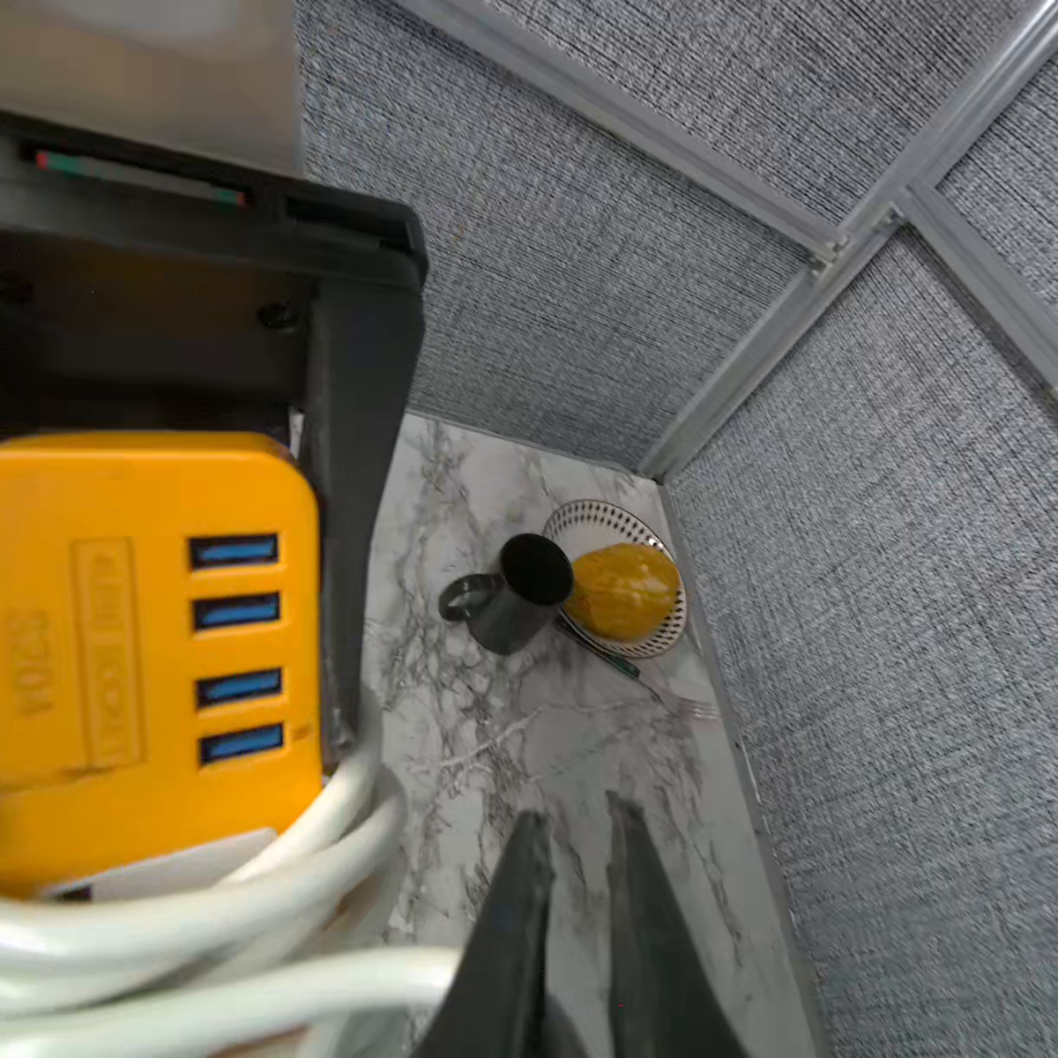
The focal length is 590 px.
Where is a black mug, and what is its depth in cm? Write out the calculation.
Pixel: (511, 600)
Edge pixels: (470, 632), (557, 545)
Size in the image = sqrt((557 - 470)^2 + (632 - 545)^2) = 123 px
True size: about 12.0 cm
Distance from the camera = focal length * true size / size in the image = 590 * 12.0 / 123 = 57.6 cm
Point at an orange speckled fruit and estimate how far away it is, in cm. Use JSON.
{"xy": [623, 600], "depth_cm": 65.8}
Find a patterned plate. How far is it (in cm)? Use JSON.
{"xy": [588, 523], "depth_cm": 76.6}
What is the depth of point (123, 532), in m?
0.081
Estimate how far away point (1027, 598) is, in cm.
51.9
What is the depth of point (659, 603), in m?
0.678
